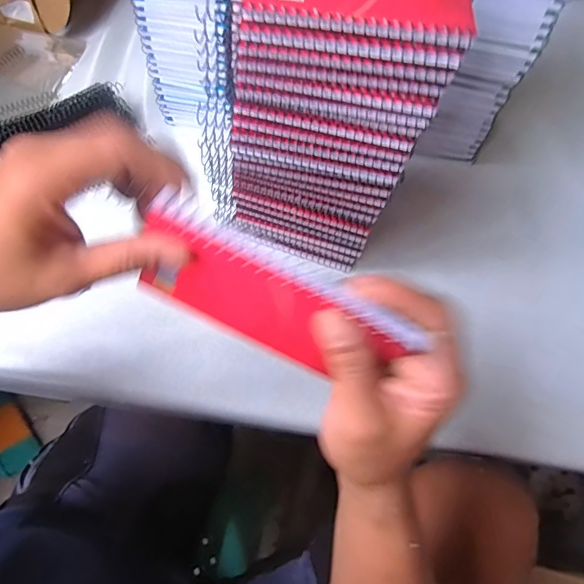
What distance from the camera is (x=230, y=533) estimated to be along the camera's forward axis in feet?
1.94

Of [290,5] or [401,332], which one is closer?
[401,332]

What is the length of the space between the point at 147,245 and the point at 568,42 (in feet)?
2.43

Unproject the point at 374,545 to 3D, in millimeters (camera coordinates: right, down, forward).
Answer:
(39, 126, 263)

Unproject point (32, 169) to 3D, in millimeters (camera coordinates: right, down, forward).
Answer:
(-102, -48, 153)

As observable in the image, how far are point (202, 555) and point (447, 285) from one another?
0.42 meters

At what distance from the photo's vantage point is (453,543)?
0.40 meters

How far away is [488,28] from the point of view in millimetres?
373

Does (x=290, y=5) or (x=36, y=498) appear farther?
(x=36, y=498)

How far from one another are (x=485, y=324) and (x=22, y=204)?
45.0 cm

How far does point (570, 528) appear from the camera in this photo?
86.1 cm

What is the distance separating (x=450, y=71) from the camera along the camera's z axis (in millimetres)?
249

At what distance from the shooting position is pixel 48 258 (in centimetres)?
17.0

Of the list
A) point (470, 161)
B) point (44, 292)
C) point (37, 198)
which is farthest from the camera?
point (470, 161)

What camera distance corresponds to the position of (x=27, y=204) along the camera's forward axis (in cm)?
15.5

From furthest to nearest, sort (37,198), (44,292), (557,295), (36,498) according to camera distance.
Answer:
1. (557,295)
2. (36,498)
3. (44,292)
4. (37,198)

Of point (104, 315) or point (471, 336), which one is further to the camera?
point (471, 336)

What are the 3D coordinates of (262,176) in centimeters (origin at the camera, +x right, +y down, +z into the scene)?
(-2.7, -10.0, 35.8)

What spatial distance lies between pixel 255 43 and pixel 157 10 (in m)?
0.22

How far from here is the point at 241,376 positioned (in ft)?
1.37

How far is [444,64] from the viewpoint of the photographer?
243 millimetres

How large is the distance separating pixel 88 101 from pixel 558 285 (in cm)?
56.7
